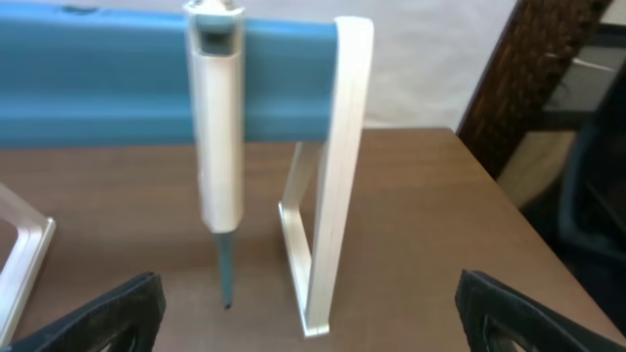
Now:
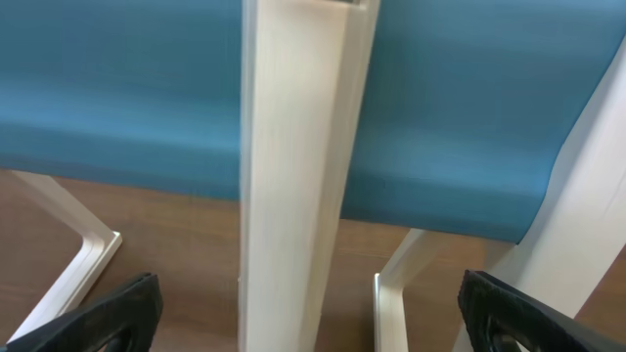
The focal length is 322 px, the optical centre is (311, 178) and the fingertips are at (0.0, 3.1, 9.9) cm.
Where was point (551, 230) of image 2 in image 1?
[332, 131]
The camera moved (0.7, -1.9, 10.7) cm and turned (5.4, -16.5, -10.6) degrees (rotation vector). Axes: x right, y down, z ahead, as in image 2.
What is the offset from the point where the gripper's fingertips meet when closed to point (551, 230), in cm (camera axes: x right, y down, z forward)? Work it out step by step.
Match in image 1: (332, 131)
Lens distortion: small
Corrected for the turn = (332, 131) rotated by (-5.4, 16.5, 10.6) degrees = (435, 173)
Shift in x = 435 - 551 = -116 px
Pixels from centre = 435 - 311 = 124 px
Depth = (focal length * move right - pixels from centre * move ahead) / shift = (322 * 0.7 - 124 * 10.7) / (-116) = (225.4 - 1326.8) / (-116) = -1101.4 / (-116) = 9.5 cm
Right of the camera = (x - centre x) * depth / focal length = (551 - 311) * 9.5 / 322 = 7.1 cm
Down from the camera = (y - centre y) * depth / focal length = (230 - 178) * 9.5 / 322 = 1.5 cm
Offset = (right, down, depth) - fingertips = (7.1, 1.5, 9.5) - (0.0, 3.1, 9.9) = (7.1, -1.6, -0.4) cm
Between the fingers? no
